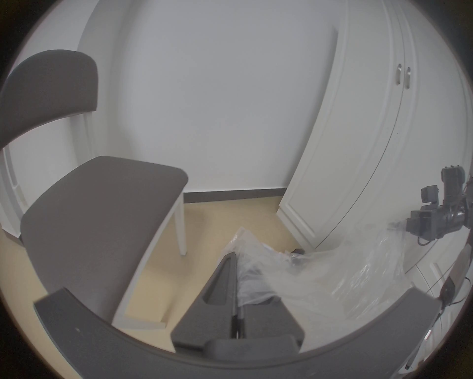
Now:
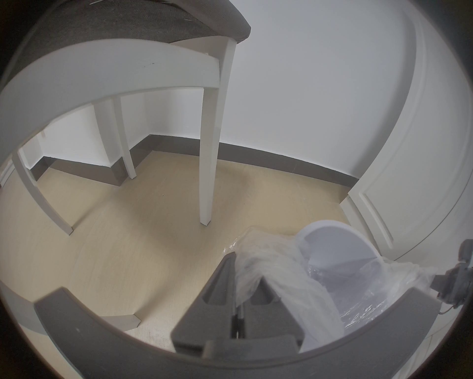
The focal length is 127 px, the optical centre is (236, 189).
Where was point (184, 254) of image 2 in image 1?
[178, 276]
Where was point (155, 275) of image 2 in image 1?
[165, 293]
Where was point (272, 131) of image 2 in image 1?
[214, 178]
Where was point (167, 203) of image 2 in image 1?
[155, 248]
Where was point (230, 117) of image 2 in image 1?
hidden
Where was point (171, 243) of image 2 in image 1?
[168, 272]
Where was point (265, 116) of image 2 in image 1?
[206, 169]
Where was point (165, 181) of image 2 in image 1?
hidden
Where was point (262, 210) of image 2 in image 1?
[218, 235]
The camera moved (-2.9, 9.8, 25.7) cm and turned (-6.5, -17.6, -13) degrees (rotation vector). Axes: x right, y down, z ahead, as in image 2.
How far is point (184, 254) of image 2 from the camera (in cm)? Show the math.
Match in image 1: (178, 276)
Lens distortion: too large to triangulate
Estimated depth ~ 30.2 cm
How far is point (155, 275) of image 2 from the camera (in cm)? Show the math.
Match in image 1: (165, 293)
Lens distortion: too large to triangulate
Estimated depth ~ 24.3 cm
